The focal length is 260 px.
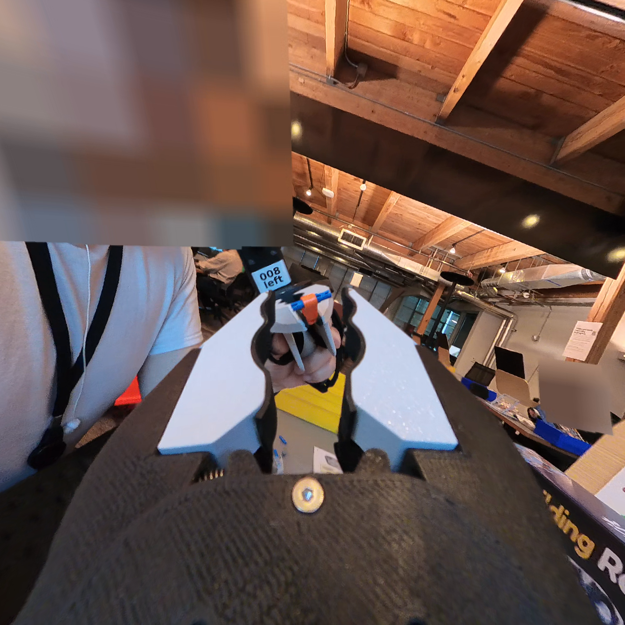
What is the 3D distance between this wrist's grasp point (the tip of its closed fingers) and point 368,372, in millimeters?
80

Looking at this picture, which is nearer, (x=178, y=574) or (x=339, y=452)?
(x=178, y=574)

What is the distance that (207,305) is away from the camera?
4.00 metres

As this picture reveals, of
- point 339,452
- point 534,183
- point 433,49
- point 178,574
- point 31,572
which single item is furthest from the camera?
point 534,183

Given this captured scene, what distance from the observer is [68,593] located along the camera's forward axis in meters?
0.04

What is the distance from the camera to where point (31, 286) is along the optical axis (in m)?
0.24

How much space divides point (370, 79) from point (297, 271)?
2.21 meters

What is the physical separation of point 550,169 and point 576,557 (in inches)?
147.21

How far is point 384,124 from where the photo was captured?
2.83 meters

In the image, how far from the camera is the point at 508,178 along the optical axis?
274.5cm

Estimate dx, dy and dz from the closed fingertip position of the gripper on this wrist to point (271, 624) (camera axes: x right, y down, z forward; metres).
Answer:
(-0.004, 0.057, -0.116)

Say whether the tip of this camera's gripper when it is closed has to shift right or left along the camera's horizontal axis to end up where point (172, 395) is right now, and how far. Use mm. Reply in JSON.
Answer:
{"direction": "left", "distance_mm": 38}

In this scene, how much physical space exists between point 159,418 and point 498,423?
8.8 cm

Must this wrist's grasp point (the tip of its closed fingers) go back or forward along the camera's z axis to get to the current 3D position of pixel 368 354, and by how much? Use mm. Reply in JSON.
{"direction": "back", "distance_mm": 64}

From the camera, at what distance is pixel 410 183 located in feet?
9.28

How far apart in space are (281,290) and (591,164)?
13.166 ft

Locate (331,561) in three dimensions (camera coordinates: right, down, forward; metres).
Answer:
(0.003, 0.040, 0.042)

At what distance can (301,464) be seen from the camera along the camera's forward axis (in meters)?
0.50

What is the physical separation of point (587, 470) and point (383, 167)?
3.09 metres

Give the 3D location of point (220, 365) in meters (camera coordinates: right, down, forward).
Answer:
(-0.030, 0.017, 0.085)

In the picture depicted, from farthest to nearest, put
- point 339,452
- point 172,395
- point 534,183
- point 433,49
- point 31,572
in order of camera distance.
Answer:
point 534,183 → point 433,49 → point 339,452 → point 31,572 → point 172,395

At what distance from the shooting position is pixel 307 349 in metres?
0.26

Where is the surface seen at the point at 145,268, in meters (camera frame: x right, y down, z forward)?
(-0.232, -0.062, 0.365)

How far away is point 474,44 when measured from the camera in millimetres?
2197

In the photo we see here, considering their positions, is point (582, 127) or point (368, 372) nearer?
point (368, 372)

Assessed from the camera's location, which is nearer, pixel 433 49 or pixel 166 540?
pixel 166 540

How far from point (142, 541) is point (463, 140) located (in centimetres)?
367.6
